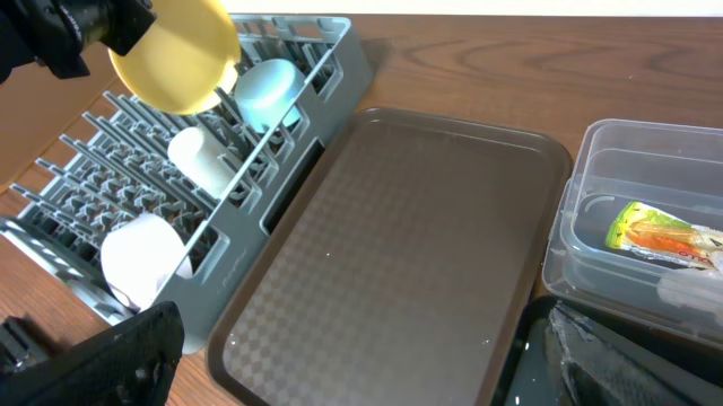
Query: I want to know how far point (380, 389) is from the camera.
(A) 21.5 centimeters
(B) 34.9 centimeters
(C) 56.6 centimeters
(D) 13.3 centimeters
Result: B
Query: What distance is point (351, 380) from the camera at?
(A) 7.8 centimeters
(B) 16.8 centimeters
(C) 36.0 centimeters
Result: C
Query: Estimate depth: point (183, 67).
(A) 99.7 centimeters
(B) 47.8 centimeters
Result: B
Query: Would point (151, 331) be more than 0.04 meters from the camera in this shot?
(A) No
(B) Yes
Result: B
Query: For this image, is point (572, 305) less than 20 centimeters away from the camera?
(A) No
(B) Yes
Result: A
